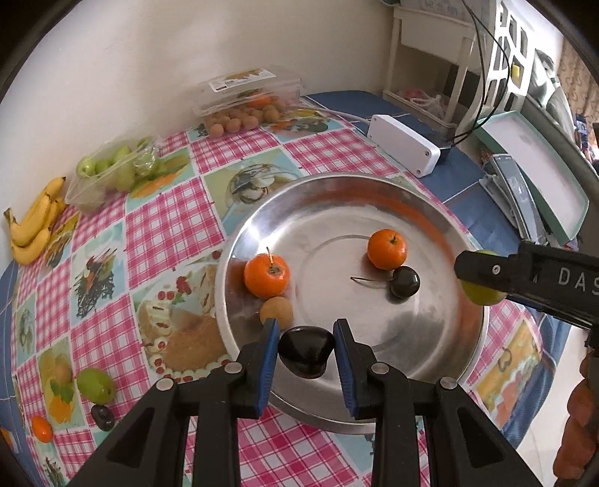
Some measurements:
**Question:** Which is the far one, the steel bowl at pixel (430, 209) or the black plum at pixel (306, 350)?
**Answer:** Farther: the steel bowl

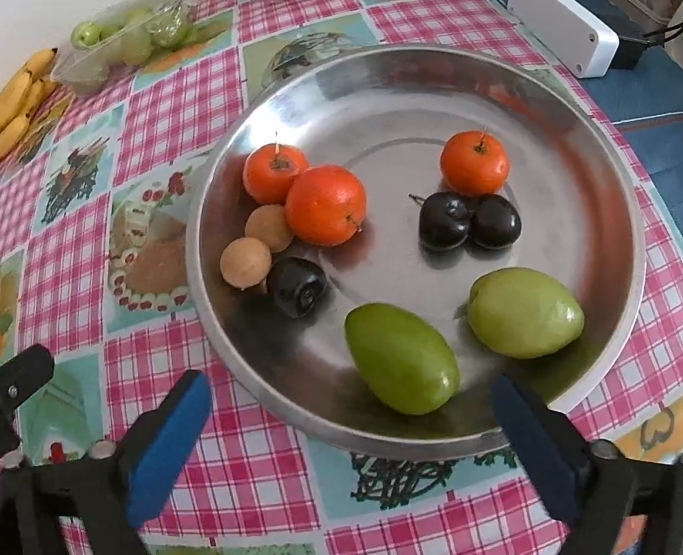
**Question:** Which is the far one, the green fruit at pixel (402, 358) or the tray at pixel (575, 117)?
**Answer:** Farther: the tray

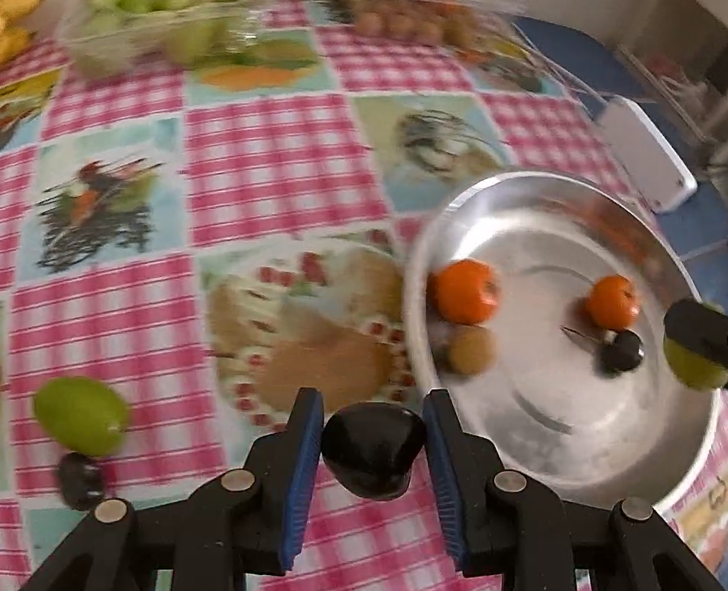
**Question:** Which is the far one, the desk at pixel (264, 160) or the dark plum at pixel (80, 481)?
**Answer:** Farther: the desk

